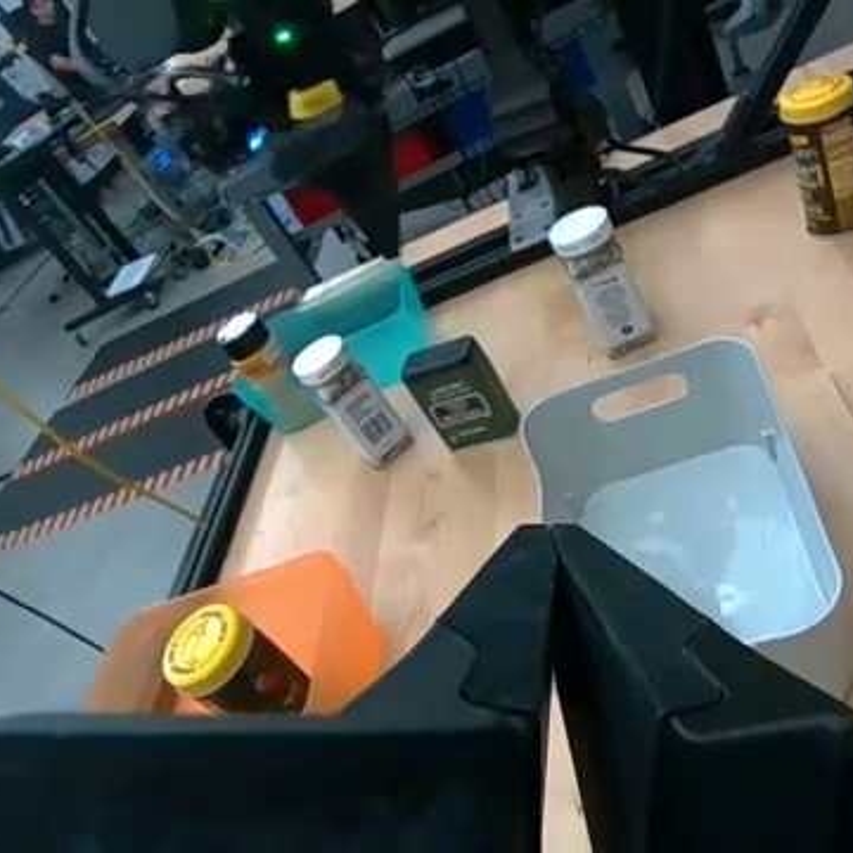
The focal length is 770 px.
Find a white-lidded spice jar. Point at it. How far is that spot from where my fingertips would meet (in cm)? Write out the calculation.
Where the fingertips would meet: at (551, 568), depth: about 11.0 cm
White-lidded spice jar: at (581, 235), depth: about 53.6 cm
Forward = object depth - fingertip depth = 53.6 - 11.0 = 42.6 cm
Right of the fingertips: about 6.1 cm
Down from the fingertips: about -15.7 cm
Straight-line distance = sqrt(forward^2 + right^2 + down^2) = sqrt(42.6^2 + 6.1^2 + (-15.7)^2) = 45.8 cm
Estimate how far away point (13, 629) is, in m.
2.446
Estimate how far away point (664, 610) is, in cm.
7.7
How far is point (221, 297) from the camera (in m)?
3.741
